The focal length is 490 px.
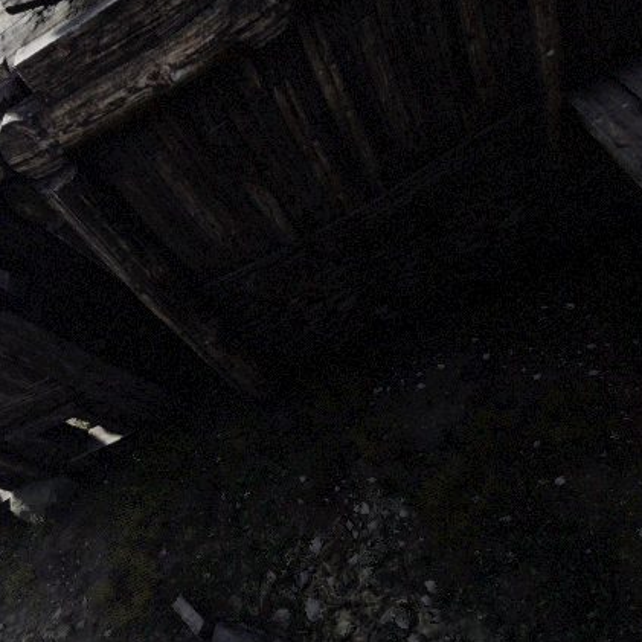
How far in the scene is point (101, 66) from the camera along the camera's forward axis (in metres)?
4.41

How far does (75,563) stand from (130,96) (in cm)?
691

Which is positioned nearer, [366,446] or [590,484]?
[590,484]

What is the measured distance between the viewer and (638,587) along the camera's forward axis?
455 centimetres

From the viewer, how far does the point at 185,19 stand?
424cm

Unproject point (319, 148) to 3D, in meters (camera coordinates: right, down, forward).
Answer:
(0.00, -1.83, 5.26)

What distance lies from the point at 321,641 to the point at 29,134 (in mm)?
6007

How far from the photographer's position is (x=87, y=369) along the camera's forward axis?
704 centimetres

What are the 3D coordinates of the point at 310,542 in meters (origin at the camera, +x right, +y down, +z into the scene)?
(-0.12, 2.83, 6.18)

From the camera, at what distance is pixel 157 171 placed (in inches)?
204

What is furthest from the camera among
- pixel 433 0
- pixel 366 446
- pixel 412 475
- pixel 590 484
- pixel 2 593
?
pixel 2 593

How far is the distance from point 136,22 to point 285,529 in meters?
5.86

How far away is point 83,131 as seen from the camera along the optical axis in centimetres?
468

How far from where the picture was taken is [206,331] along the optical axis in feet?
21.3

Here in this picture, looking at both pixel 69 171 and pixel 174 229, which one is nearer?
pixel 69 171

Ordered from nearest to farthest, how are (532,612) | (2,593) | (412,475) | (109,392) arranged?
(532,612), (412,475), (109,392), (2,593)

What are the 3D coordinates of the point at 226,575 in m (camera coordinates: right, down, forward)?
(-1.24, 3.39, 6.47)

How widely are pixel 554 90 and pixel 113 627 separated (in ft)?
27.6

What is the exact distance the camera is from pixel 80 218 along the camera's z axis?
5.10 metres

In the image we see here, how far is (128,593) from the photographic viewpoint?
6.83 meters

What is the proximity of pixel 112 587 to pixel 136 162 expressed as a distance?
577cm

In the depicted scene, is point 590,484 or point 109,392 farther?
point 109,392

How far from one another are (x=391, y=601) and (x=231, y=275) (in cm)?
426
